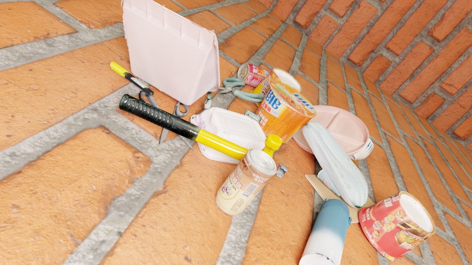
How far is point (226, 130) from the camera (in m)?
0.717
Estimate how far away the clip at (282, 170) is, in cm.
78.8
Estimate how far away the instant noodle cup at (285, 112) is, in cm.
91.6
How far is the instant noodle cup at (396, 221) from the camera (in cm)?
77.7
